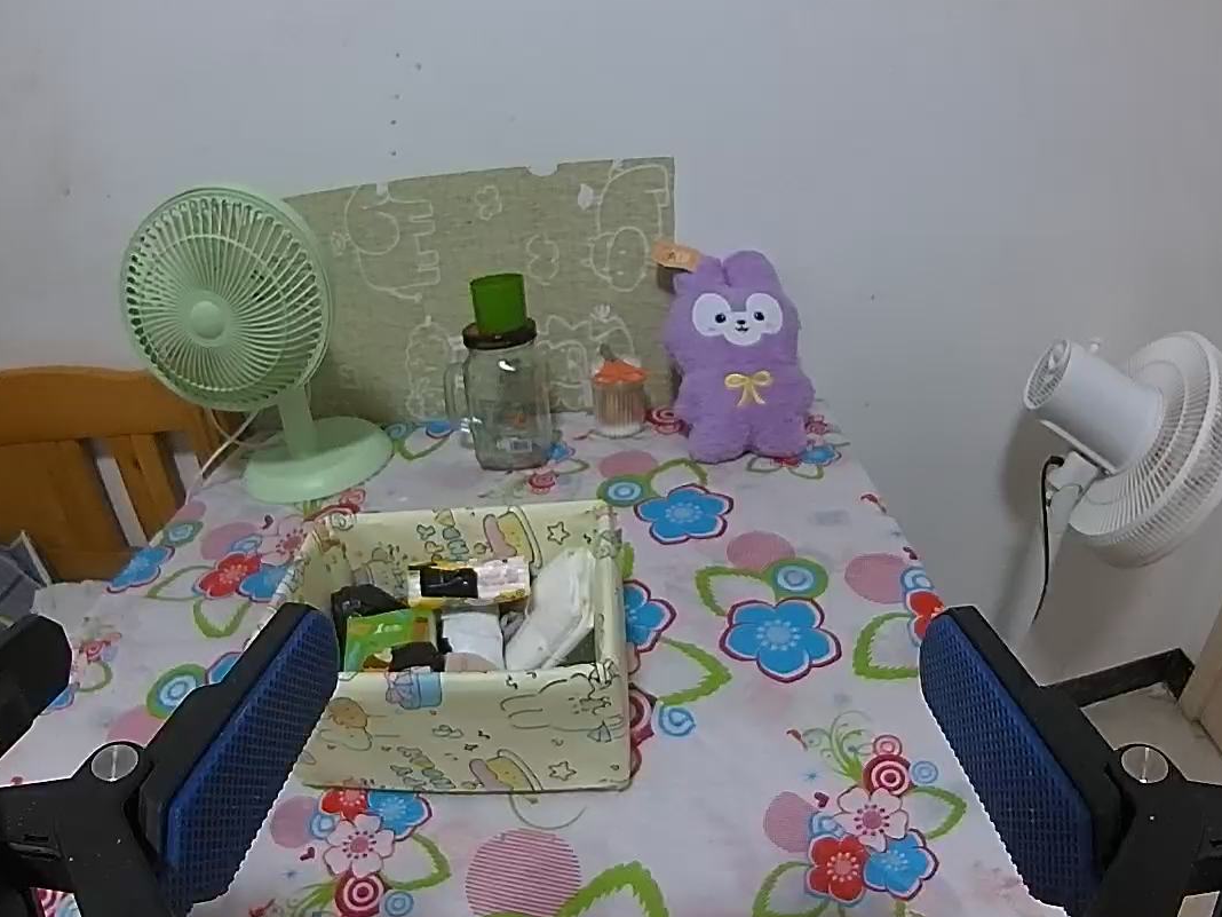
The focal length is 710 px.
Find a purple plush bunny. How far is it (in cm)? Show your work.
Position in the image: (731, 331)
Opposite edges: (679, 367), (797, 349)
Span in the image = √((797 − 679)² + (367 − 349)²) = 119 px
True span ≈ 11.9 cm
Distance = focal length × true span ÷ span in the image = 710 × 11.9 ÷ 119 = 71.0 cm
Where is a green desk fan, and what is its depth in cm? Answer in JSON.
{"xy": [222, 284], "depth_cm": 52.3}
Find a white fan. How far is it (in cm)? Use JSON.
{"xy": [1157, 434], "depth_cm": 61.6}
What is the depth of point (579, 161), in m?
0.716
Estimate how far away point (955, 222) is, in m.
0.742
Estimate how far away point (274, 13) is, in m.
0.627
